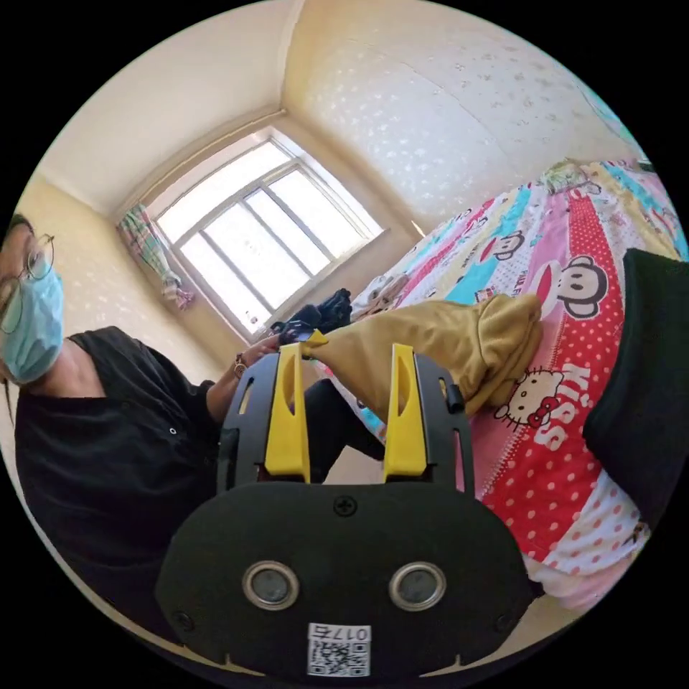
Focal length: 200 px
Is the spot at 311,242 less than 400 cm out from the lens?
yes
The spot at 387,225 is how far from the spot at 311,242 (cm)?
about 78.0 cm
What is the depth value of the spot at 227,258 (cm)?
about 160.2 cm
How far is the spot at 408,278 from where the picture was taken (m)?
about 0.905 m
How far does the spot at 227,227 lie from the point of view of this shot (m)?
about 1.574 m
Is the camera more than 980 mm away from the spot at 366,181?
yes
